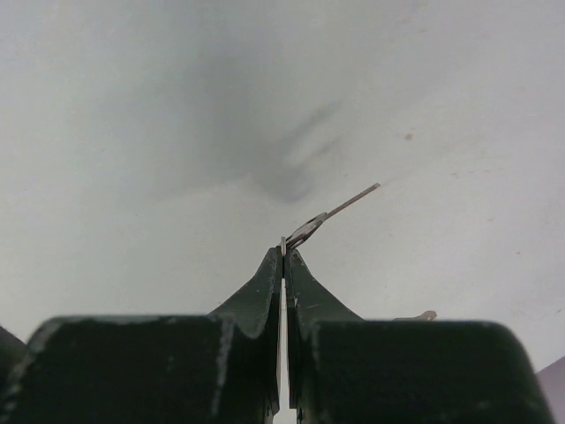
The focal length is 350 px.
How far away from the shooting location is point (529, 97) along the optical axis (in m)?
0.238

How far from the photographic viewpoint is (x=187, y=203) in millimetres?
178

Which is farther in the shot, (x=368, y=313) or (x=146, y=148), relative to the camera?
(x=368, y=313)

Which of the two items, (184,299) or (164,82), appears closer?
(164,82)

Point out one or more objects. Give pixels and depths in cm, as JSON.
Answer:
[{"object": "thin silver key", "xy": [331, 212], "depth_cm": 21.8}]

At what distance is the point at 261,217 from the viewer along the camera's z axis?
200 millimetres

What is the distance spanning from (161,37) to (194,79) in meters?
0.020

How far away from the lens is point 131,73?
0.456 feet

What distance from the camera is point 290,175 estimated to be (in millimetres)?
192

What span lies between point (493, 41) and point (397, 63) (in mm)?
69

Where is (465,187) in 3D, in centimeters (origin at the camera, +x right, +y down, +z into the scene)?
(13.6, -2.0, 26.1)

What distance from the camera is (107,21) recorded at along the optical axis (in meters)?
0.128

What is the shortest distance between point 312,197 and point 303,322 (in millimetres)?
141

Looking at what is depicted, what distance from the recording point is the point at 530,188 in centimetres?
29.7

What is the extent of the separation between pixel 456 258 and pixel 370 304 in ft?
0.300

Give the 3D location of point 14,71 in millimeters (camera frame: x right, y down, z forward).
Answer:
(-100, -52, 125)

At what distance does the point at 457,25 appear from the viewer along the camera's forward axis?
0.187 meters

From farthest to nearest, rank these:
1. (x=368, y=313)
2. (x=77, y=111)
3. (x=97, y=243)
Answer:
(x=368, y=313) > (x=97, y=243) > (x=77, y=111)
